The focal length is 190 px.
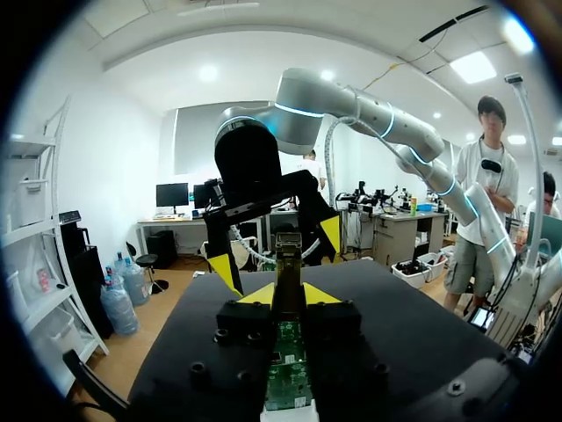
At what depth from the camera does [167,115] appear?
2.43 m

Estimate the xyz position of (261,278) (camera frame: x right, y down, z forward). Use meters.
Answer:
(-0.092, 0.213, 0.594)

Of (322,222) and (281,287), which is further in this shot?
(322,222)

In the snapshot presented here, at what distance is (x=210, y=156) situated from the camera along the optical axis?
2673 mm

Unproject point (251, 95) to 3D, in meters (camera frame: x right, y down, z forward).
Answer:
(-0.592, -1.916, 2.477)

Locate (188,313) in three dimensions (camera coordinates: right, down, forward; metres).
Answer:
(-0.254, 0.249, 0.370)

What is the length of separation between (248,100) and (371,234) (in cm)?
282.5

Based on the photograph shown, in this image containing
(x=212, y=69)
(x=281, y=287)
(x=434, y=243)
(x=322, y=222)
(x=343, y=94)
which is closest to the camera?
(x=281, y=287)

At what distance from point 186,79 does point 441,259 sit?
3976mm

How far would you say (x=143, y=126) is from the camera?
1901mm

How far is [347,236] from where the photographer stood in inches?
106.48

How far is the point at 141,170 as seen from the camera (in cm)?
201.8

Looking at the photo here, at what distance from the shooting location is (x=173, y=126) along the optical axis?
248.9 centimetres

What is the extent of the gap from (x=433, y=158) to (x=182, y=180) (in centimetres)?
314.6

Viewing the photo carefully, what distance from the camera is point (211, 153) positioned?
8.756ft

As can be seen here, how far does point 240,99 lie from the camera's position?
8.466 ft

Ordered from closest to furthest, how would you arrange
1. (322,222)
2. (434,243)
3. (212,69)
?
(322,222) < (212,69) < (434,243)

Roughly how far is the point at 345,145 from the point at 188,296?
3.12 metres

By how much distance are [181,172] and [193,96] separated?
50.52 inches

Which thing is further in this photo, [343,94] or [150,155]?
[150,155]

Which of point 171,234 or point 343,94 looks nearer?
point 343,94

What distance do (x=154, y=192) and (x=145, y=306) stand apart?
1.92 m

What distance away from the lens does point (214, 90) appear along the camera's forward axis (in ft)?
7.07
